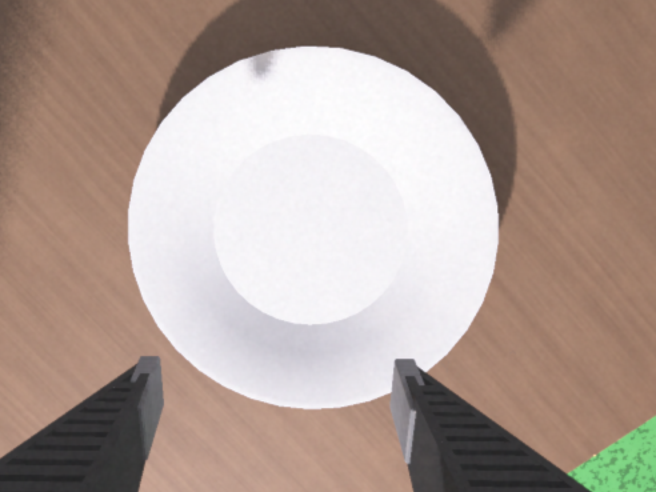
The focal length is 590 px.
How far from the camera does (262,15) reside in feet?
0.787

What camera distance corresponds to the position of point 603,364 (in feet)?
0.897

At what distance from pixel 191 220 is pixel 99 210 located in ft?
0.149

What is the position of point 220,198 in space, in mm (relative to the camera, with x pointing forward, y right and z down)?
(253, -47, -21)

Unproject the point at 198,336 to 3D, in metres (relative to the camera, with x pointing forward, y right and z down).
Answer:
(0.253, -0.058, 0.040)

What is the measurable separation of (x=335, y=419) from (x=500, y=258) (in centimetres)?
10.7

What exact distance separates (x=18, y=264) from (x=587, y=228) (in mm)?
256

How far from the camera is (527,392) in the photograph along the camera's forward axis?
0.277m

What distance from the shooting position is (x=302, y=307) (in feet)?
0.865

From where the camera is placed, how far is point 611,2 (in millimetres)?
240

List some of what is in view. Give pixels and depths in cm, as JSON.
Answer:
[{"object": "plate", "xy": [312, 227], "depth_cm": 25.5}]

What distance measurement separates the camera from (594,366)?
0.897ft

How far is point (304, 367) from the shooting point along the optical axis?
0.854 ft

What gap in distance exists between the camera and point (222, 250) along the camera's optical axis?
258 millimetres

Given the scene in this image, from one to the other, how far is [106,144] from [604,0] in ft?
0.692
